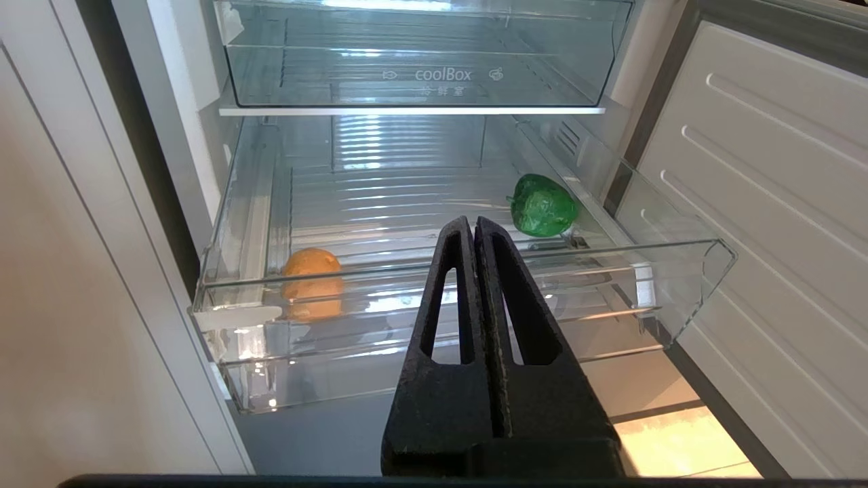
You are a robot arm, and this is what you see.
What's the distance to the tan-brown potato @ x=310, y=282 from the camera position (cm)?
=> 31.8 cm.
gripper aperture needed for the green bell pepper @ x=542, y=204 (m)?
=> 0.088 m.
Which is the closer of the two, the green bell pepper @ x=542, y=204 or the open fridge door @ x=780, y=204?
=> The open fridge door.
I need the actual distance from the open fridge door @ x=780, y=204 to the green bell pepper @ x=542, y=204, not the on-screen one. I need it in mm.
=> 244 mm.
